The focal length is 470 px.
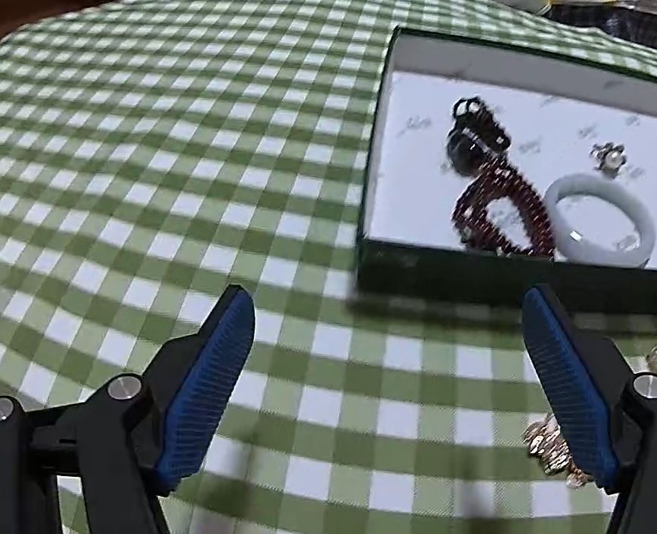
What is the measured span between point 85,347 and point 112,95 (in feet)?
0.674

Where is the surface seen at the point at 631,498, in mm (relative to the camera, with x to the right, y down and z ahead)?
(42, 38, 54)

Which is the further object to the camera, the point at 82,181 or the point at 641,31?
the point at 641,31

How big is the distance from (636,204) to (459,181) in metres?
0.108

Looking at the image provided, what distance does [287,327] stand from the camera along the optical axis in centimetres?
19.5

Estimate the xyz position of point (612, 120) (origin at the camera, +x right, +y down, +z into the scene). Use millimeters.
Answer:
(217, -106, 300)

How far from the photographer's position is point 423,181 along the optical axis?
9.86 inches

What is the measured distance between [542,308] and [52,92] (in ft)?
1.197

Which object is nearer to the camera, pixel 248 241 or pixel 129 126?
pixel 248 241

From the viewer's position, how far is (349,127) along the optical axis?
0.283m

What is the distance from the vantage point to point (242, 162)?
258 millimetres

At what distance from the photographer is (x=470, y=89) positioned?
12.46 inches

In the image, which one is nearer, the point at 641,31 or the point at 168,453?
the point at 168,453

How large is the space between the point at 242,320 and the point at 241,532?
3.25 inches

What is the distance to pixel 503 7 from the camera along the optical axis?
46.1 cm

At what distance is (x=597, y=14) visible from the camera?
546 millimetres

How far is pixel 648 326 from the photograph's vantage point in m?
0.190

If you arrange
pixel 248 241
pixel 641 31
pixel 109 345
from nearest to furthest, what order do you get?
pixel 109 345
pixel 248 241
pixel 641 31

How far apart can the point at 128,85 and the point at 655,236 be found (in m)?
0.368

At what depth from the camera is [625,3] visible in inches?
21.61

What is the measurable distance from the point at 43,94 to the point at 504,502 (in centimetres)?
39.2

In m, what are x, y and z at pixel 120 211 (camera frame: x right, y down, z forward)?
(-0.111, -0.025, 0.231)

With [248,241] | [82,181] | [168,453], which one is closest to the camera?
[168,453]
